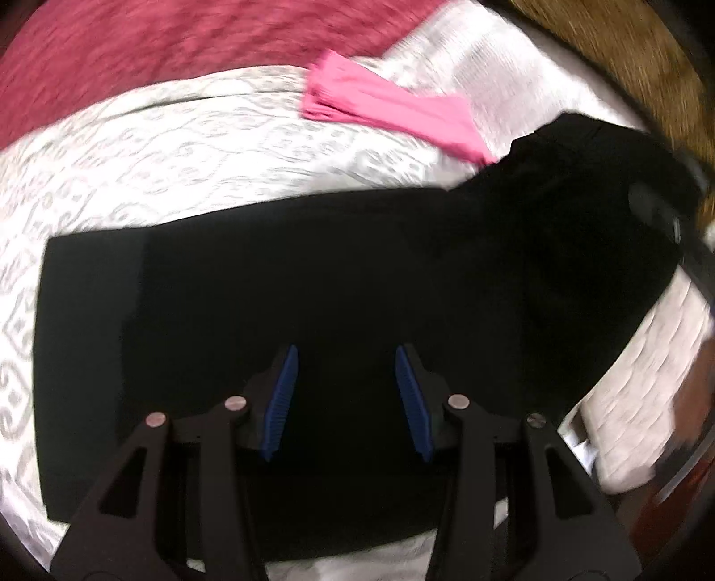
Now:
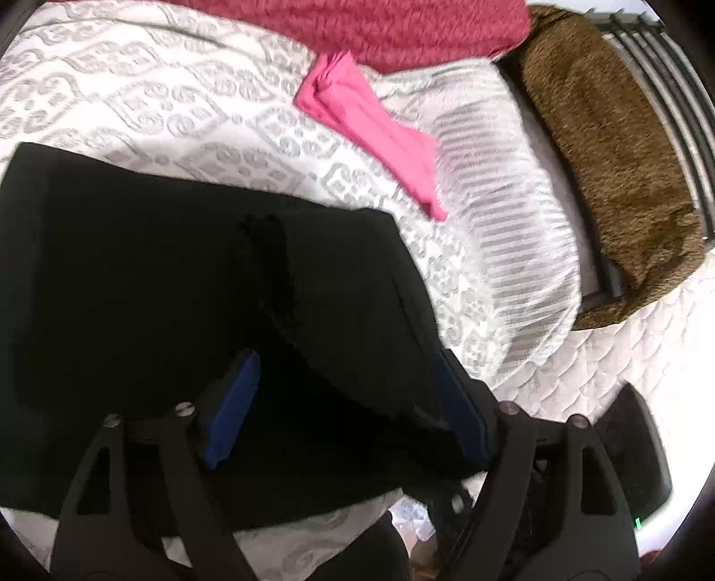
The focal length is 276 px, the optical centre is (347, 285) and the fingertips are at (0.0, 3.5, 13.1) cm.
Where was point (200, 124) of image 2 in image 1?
[206, 168]
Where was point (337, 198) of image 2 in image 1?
[373, 183]
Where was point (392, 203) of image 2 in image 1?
[440, 170]
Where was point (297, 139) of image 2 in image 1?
[310, 144]
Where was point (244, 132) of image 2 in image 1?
[252, 158]
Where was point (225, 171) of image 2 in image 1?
[243, 197]
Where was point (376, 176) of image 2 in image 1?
[411, 149]
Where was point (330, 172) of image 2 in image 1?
[355, 161]
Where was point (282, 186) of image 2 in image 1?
[305, 190]
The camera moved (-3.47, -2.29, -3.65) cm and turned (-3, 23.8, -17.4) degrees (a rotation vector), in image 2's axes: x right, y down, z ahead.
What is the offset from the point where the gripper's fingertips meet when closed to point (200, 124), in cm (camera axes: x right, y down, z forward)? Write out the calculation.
Same point in image 1: (206, 168)
Lens distortion: too large to triangulate
Estimated depth ≈ 17.3 cm
Right of the camera ≈ -12.0 cm
Down from the camera ≈ -13.1 cm
From the fingertips = (right, down, depth) - fingertips = (-12.0, -13.1, 17.3) - (0.0, 3.5, 13.1) = (-12.0, -16.6, 4.2) cm
Between the fingers? no
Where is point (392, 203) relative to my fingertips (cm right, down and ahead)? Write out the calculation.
Same point in image 1: (440, 170)
Lens distortion: too large to triangulate
Estimated depth ≈ 34.4 cm
Right of the camera ≈ 5.8 cm
Down from the camera ≈ -10.6 cm
From the fingertips = (right, down, depth) - fingertips = (5.8, -10.6, 34.4) - (0.0, 3.5, 13.1) = (5.8, -14.1, 21.3) cm
Between the fingers? no
